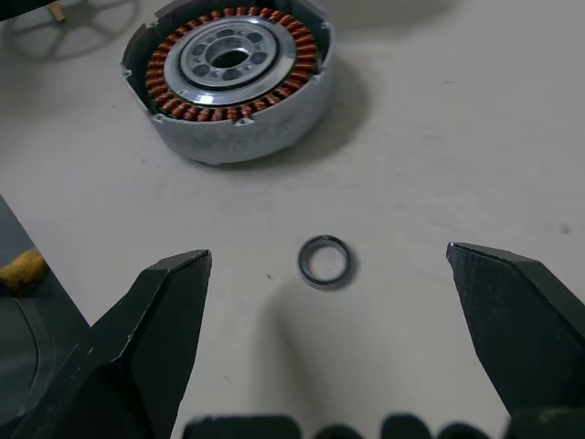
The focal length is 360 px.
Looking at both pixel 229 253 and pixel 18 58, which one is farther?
pixel 18 58

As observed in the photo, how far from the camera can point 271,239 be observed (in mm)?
137

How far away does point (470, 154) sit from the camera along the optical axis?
14.6 centimetres

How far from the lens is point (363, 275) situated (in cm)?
12.7

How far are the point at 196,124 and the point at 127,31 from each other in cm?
12.4

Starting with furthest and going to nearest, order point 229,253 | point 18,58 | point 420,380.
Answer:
point 18,58 > point 229,253 > point 420,380

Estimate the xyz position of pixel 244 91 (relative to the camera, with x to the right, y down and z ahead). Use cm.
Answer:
(-1.8, -5.2, 14.5)

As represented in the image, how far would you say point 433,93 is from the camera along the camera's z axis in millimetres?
163

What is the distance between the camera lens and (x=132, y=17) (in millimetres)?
218

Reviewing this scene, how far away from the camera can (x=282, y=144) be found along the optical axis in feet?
0.490

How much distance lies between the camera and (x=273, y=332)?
12.0 centimetres

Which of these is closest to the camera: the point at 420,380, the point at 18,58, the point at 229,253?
the point at 420,380

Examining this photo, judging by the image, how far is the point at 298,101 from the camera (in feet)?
0.451

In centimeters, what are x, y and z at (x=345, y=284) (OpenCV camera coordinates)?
(2.0, 2.2, 12.6)

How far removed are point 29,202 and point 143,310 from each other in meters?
0.129

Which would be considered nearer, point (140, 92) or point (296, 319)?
point (296, 319)

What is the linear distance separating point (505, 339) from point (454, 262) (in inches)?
0.95

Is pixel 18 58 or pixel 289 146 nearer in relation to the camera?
pixel 289 146

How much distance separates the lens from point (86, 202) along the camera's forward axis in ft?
0.504

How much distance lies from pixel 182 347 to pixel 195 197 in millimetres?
82

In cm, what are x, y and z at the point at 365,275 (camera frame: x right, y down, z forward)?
(2.7, 1.9, 12.7)

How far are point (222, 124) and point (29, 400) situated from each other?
27.1 centimetres

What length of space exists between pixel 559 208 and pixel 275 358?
11.4cm
